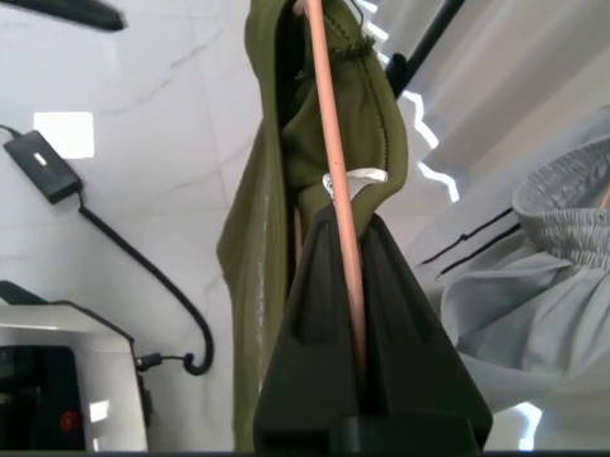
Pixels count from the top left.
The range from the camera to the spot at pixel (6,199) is 109.1 cm.
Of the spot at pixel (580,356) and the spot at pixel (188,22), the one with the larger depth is the spot at pixel (188,22).
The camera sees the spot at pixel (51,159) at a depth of 113.4 cm.
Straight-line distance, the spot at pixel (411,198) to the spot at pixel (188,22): 105.3 cm.
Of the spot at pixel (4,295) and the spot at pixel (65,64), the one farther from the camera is the spot at pixel (65,64).
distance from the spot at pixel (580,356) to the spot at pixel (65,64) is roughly 152.9 cm
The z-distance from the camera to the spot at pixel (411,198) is 145.7 cm.
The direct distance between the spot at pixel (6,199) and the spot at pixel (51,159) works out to 15.4 cm.
